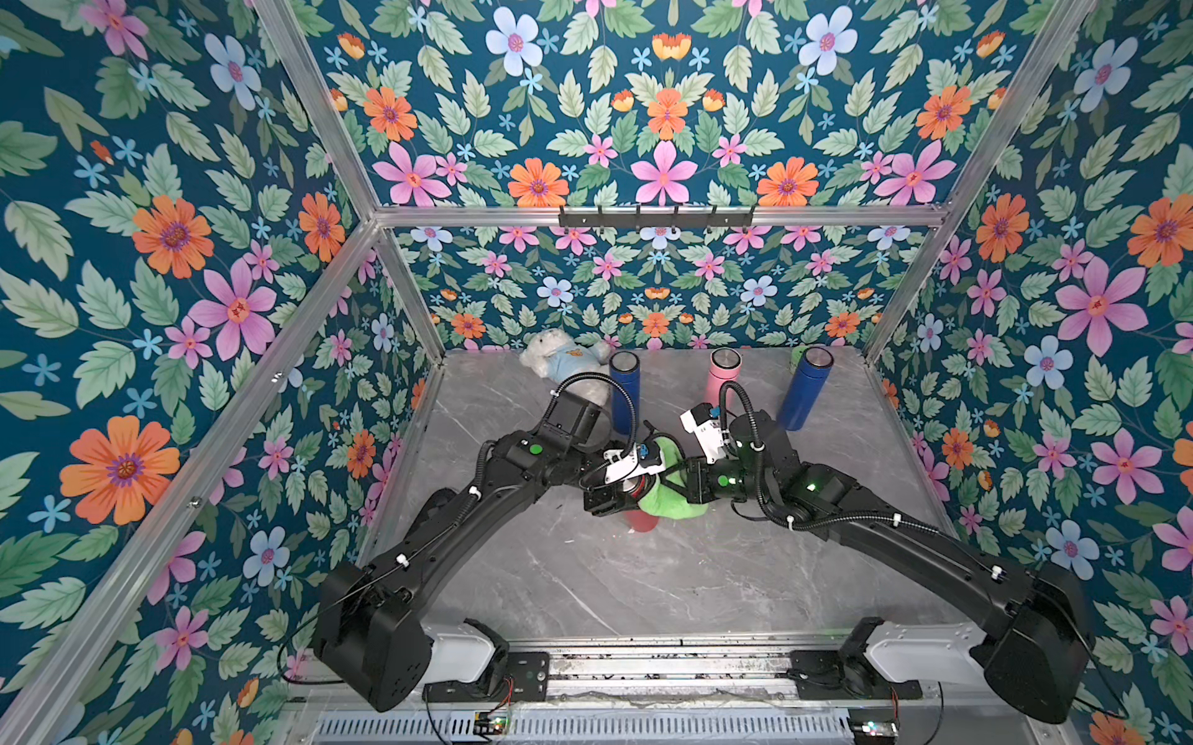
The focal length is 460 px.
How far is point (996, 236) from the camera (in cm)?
85.1
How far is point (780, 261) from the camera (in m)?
1.062
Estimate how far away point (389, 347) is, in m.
1.061
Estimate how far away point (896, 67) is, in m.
0.758
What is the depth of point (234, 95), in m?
0.649
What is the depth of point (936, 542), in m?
0.476
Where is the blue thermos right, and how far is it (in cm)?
(804, 387), 96.5 cm
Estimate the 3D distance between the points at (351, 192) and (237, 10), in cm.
28.6
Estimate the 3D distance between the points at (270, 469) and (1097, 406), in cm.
126.6
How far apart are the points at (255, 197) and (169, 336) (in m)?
0.256
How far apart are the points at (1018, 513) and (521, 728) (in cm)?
92.6
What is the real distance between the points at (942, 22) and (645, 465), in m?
0.834
